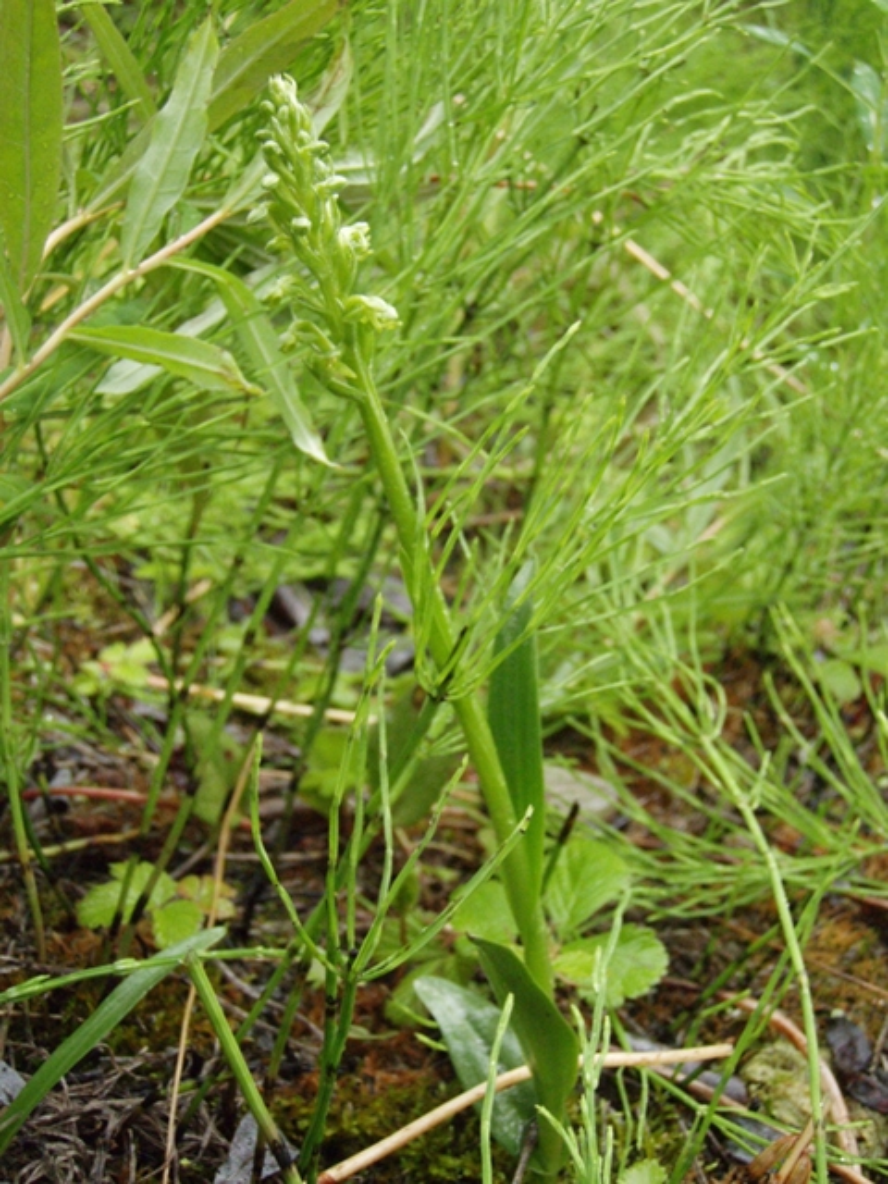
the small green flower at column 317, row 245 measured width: 2 centimeters.
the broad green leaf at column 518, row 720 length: 7 centimeters.
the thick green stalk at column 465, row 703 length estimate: 14 centimeters.
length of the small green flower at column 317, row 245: 6 centimeters.
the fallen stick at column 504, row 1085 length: 10 centimeters.
